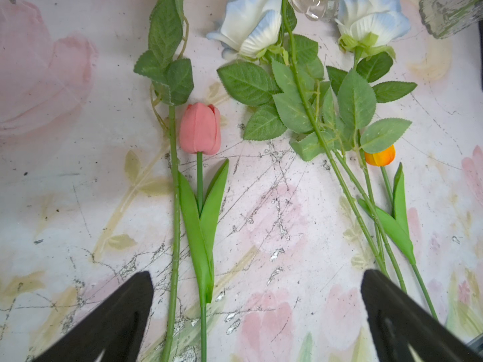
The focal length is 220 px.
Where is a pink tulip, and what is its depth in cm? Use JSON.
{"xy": [200, 132], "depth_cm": 18.7}
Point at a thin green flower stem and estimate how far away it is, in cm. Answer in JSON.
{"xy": [293, 42], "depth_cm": 23.9}
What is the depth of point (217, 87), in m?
0.232
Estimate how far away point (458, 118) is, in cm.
37.5
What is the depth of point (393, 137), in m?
0.256
